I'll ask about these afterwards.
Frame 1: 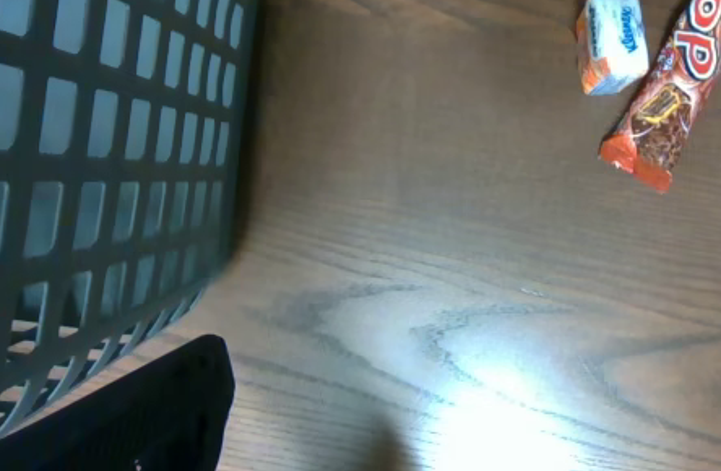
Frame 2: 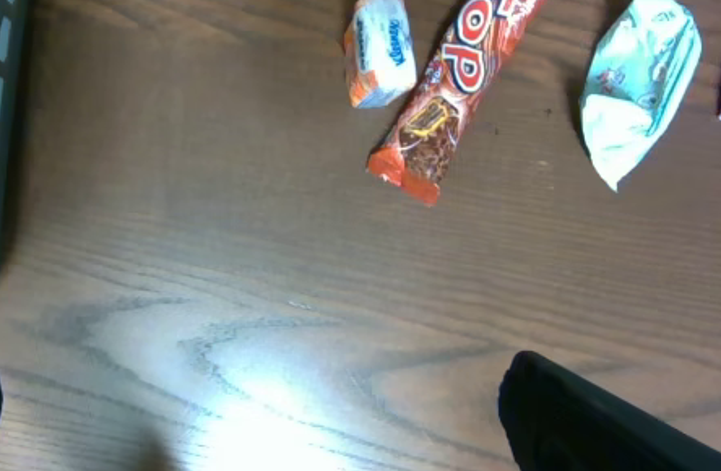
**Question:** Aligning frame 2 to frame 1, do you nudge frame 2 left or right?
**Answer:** right

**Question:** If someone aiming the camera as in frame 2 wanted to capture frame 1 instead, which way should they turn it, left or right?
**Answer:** left

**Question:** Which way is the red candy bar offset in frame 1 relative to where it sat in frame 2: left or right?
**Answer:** right

